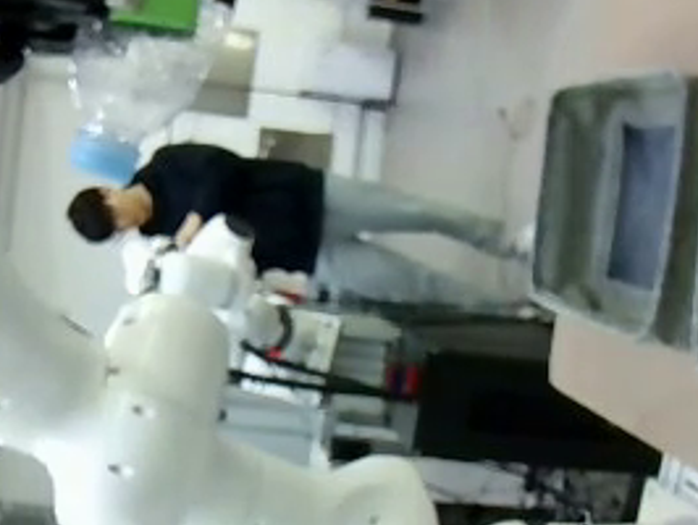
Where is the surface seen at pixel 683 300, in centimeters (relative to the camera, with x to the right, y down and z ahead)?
(26.3, 2.7, 72.7)

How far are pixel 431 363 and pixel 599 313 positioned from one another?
107.5 centimetres

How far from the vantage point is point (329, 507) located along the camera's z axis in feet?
2.93

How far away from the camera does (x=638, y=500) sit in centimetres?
239.7

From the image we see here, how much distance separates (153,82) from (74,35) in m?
0.04

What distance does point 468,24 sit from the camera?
15.852 ft

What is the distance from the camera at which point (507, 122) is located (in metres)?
4.13

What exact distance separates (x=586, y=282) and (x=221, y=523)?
0.46 metres

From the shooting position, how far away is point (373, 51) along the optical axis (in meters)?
6.34

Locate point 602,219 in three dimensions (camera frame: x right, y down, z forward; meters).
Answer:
(0.266, -0.047, 0.993)

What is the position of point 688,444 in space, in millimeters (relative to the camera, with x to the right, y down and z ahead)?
(294, 152, 786)

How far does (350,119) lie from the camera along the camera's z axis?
6.44 m

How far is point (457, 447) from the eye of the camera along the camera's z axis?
2047mm

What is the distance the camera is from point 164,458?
0.77 metres

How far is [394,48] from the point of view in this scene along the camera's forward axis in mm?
6363
